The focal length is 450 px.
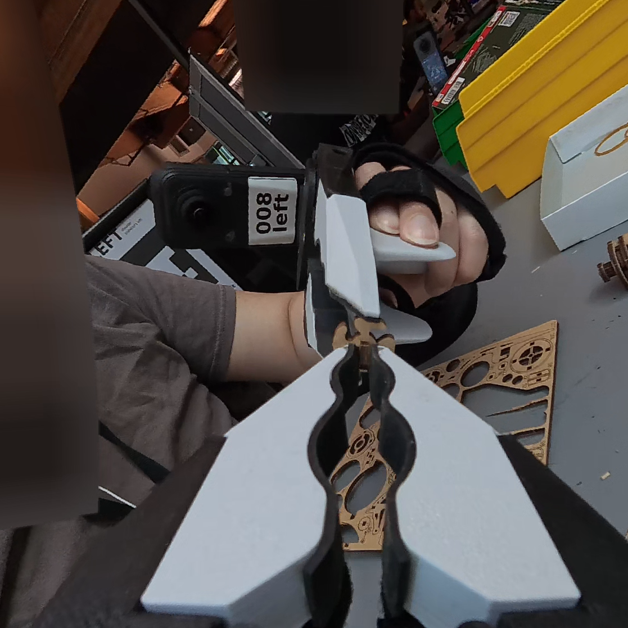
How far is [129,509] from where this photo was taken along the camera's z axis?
34.3cm

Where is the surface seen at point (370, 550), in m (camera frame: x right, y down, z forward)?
(0.035, 0.145, 0.252)

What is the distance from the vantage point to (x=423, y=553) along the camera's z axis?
0.208 ft

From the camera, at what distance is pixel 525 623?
52mm

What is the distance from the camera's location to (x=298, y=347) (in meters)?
0.51

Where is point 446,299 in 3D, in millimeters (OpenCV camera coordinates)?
(120, -9, 397)

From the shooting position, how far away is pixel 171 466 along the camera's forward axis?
0.39 metres

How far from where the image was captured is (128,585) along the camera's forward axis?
0.211 feet

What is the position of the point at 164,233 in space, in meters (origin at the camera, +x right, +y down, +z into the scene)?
(-0.080, -0.040, 0.275)

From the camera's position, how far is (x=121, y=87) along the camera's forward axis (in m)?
5.66

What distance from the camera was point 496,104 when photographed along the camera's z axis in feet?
1.58

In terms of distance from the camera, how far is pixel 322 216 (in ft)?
0.67
